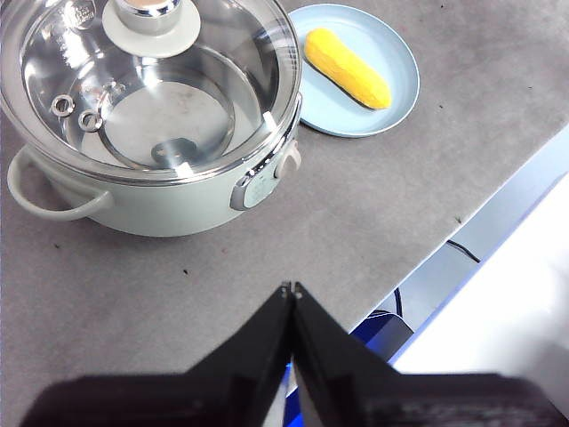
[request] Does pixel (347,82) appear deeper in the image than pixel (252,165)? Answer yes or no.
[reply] yes
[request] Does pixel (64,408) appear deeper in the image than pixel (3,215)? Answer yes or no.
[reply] no
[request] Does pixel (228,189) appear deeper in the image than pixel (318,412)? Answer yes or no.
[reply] yes
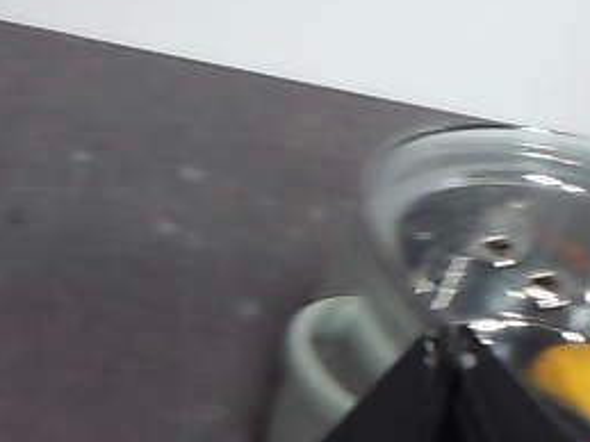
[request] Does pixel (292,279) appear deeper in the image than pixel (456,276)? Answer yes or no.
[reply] yes
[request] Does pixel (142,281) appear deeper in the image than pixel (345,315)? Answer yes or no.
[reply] yes
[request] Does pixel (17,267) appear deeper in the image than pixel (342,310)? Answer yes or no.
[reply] yes
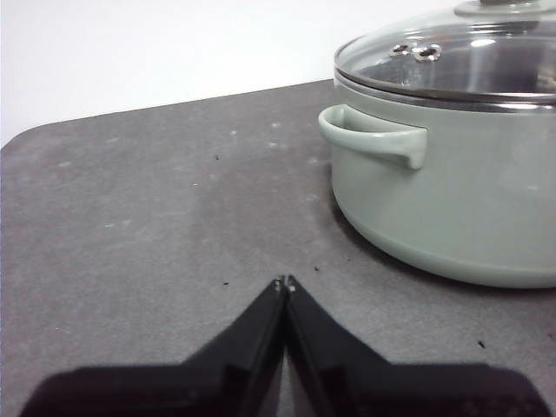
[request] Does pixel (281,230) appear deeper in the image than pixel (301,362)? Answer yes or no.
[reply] yes
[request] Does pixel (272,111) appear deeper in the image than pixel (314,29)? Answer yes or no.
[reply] no
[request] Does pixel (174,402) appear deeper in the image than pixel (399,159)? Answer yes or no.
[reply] no
